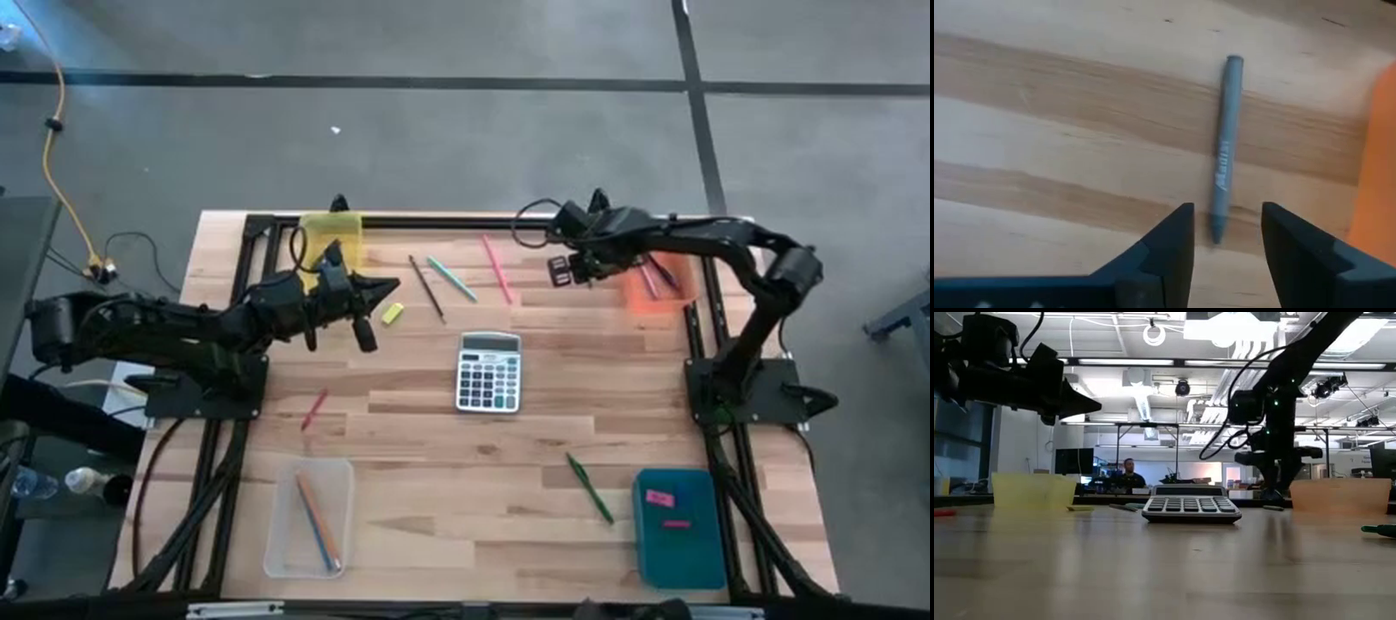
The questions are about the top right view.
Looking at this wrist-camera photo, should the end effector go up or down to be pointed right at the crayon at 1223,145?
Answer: up
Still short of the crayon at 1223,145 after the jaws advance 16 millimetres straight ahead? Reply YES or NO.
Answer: YES
